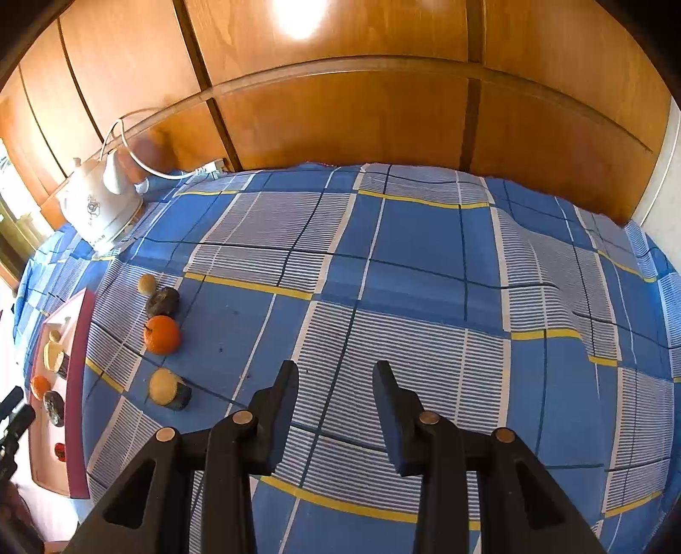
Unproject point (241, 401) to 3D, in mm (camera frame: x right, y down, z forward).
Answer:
(-74, 83, 188)

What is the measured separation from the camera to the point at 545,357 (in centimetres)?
15.8

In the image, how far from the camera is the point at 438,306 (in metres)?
0.21

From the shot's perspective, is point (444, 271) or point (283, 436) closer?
point (283, 436)

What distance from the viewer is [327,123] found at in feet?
1.03

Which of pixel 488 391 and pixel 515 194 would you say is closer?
pixel 488 391

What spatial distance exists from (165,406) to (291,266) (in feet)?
0.58

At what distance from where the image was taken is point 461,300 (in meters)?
0.21

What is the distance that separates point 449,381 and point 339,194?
9.56 inches

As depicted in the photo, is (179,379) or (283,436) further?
(179,379)

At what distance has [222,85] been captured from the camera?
27.5 centimetres

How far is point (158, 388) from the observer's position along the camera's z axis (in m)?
0.17

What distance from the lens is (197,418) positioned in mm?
182

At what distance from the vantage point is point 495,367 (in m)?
0.17

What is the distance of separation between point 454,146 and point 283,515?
44.6 centimetres

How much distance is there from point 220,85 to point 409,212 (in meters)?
0.35

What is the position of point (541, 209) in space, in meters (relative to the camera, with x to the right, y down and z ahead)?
(0.280, -0.120, 0.258)

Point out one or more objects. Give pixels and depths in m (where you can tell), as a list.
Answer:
- blue plaid cloth (426, 277): 0.225 m
- tray (79, 384)
- loose orange (161, 335): 0.200 m
